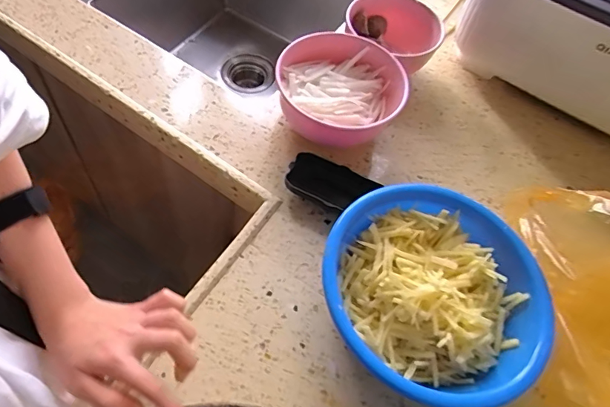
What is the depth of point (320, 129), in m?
0.498
